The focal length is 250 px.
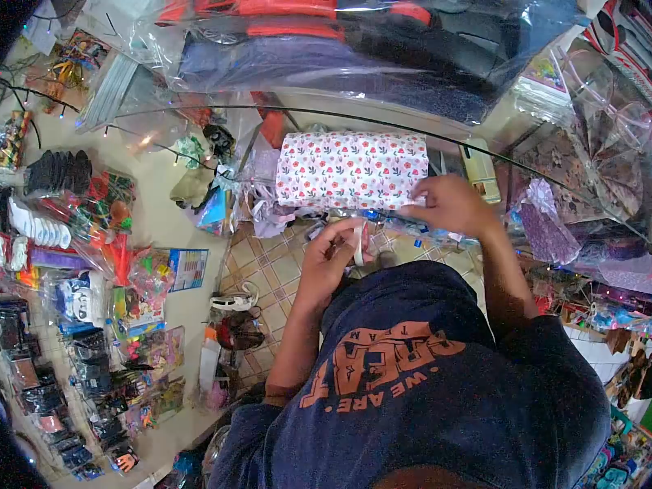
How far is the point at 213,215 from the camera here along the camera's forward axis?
107.0cm

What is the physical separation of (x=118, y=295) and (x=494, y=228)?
128.0cm

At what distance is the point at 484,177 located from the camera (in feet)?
1.528

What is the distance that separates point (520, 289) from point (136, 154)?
1.117 metres

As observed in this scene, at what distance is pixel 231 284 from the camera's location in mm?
1597

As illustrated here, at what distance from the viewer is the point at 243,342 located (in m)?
1.551

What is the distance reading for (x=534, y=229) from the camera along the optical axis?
0.399 m

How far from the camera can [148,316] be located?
0.955 m

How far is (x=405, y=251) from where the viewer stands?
4.865 feet

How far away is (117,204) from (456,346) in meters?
0.954

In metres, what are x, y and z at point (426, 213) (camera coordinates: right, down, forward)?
(0.145, -0.045, 0.340)

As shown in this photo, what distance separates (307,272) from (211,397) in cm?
180.2

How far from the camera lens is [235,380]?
61.10 inches

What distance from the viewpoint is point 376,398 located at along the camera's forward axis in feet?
0.694

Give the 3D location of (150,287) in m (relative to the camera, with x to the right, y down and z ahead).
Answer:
(-0.829, 0.202, 0.953)

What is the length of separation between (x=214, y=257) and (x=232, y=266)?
5.54 inches

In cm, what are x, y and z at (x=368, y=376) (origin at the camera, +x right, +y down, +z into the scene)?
(4.7, 15.5, 26.0)
